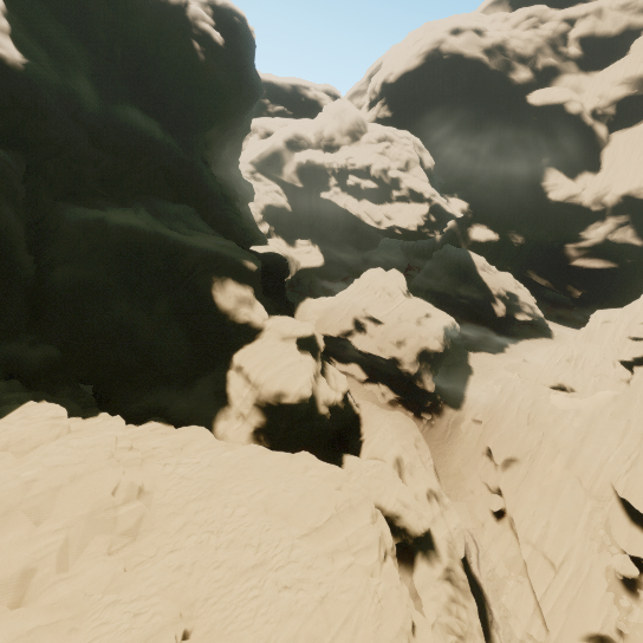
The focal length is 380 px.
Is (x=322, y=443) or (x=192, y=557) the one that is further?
(x=322, y=443)

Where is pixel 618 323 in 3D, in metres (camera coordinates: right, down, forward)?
(40.63, 0.15, 49.74)

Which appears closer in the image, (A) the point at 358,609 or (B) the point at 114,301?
(A) the point at 358,609

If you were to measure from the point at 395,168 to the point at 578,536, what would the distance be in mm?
54049

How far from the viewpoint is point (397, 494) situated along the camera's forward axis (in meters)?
24.2

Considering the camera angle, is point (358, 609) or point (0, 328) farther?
point (0, 328)

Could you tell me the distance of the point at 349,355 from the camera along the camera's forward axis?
4462 cm

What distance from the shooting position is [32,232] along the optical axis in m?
25.3

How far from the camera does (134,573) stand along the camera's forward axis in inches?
541

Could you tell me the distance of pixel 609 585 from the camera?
79.7 feet

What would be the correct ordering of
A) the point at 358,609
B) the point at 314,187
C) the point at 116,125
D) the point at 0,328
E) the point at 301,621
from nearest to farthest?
the point at 301,621, the point at 358,609, the point at 0,328, the point at 116,125, the point at 314,187

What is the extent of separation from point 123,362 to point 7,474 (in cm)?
1067

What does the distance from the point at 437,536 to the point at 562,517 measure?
34.4ft

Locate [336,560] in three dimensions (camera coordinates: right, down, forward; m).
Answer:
(0.66, 9.97, 16.19)

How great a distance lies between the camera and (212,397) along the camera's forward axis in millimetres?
25692

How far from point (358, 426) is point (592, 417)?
70.6 ft

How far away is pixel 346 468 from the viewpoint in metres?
24.7

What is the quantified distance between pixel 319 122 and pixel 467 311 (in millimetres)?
44578

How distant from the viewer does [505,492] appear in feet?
103

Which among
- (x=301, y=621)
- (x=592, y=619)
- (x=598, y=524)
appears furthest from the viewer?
(x=598, y=524)

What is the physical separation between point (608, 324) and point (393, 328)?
1300 inches

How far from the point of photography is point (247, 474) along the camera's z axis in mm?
18405

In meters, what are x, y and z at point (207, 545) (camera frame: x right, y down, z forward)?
(-4.38, 8.64, 15.23)
